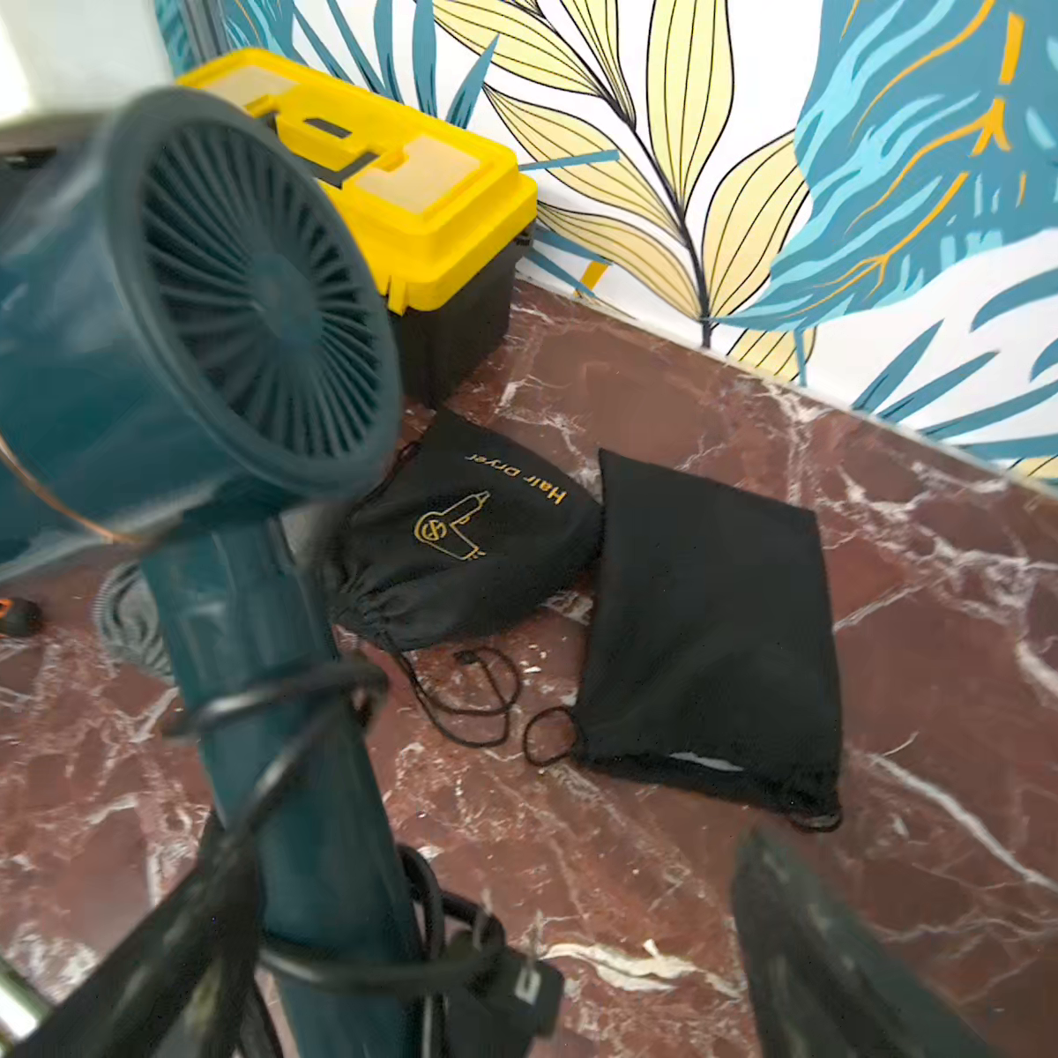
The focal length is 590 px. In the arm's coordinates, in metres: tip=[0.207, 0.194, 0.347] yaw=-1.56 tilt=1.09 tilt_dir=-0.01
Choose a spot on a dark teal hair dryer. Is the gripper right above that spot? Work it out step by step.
Dark teal hair dryer: at (134, 380)
Where the gripper would land: (486, 899)
Offset right in the picture ≈ -0.055 m
Offset up in the picture ≈ 0.051 m
Picture right, in the arm's axes = (cos(yaw), sin(yaw)) = (cos(-1.56), sin(-1.56)) = (0.011, -1.000)
Picture up, in the arm's axes = (-sin(yaw), cos(yaw)) = (1.000, 0.011)
Move = offset right · picture right + offset up · picture up = -0.055 · (0.011, -1.000) + 0.051 · (1.000, 0.011) = (0.050, 0.056) m
Target = tip + move = (0.207, 0.194) + (0.050, 0.056) = (0.257, 0.250) m
Distance to move = √(0.050² + 0.056²) = 0.075 m
Lined up (within 0.02 m)? 0.075 ≥ 0.02, so no
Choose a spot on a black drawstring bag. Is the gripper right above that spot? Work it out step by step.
Black drawstring bag: at (711, 707)
Where the gripper would land: (486, 899)
Offset right in the picture ≈ 0.167 m
Offset up in the picture ≈ 0.136 m
Picture right, in the arm's axes = (cos(yaw), sin(yaw)) = (cos(-1.56), sin(-1.56)) = (0.011, -1.000)
Picture up, in the arm's axes = (-sin(yaw), cos(yaw)) = (1.000, 0.011)
Move = offset right · picture right + offset up · picture up = 0.167 · (0.011, -1.000) + 0.136 · (1.000, 0.011) = (0.138, -0.166) m
Target = tip + move = (0.207, 0.194) + (0.138, -0.166) = (0.345, 0.028) m
Distance to move = √(0.138² + (-0.166)²) = 0.216 m
Lined up (within 0.02 m)? 0.216 ≥ 0.02, so no
